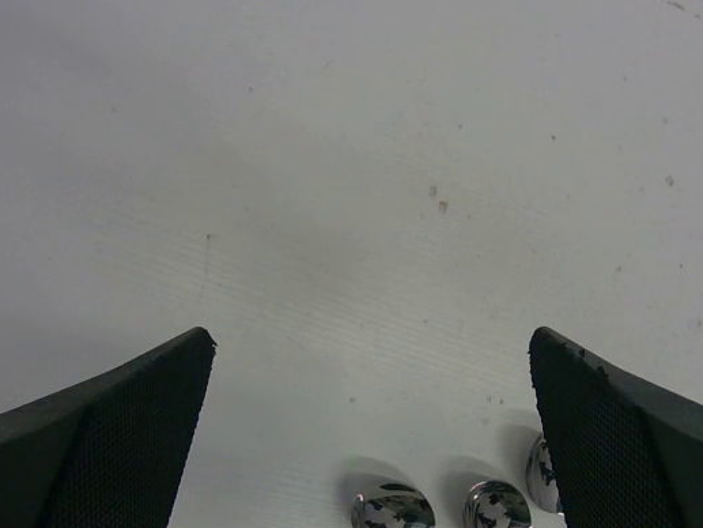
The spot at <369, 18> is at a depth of 35 centimeters.
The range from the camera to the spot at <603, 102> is 37 centimeters.
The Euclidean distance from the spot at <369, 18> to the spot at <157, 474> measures 31 centimeters.
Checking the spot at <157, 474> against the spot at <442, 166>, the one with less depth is the spot at <157, 474>.
